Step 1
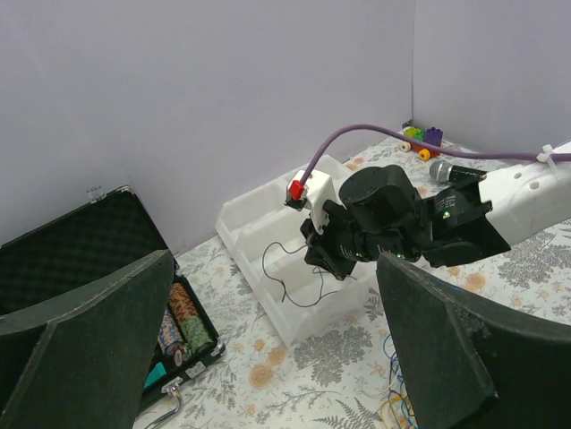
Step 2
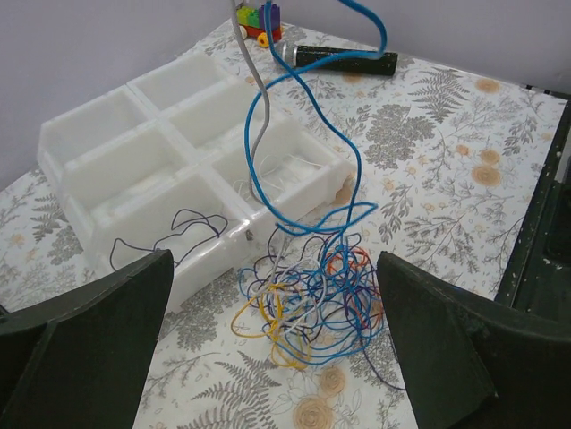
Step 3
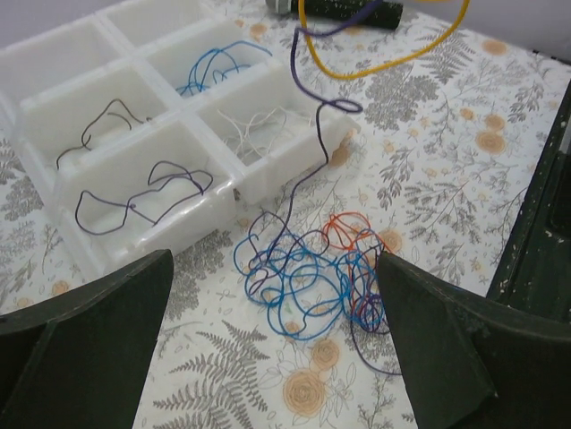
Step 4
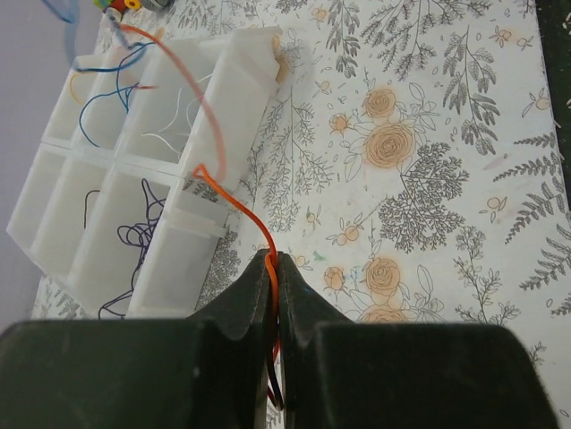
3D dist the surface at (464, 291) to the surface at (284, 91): 25.8 cm.
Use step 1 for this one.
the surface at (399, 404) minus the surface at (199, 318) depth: -14.3 cm.
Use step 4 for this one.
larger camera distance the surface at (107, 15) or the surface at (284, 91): The surface at (107, 15).
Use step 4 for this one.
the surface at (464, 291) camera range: 23.1 cm.
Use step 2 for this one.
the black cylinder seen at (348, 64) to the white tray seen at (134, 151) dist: 41.3 cm.
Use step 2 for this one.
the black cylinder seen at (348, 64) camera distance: 65.4 cm.
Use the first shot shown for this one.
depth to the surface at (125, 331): 10.2 cm.
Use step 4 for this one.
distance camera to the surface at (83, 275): 36.1 cm.
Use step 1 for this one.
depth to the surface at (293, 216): 74.2 cm.
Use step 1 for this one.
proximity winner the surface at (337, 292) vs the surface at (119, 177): The surface at (337, 292).
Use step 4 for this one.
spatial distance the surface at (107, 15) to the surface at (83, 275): 54.6 cm.
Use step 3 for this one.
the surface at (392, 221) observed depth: 42.0 cm.
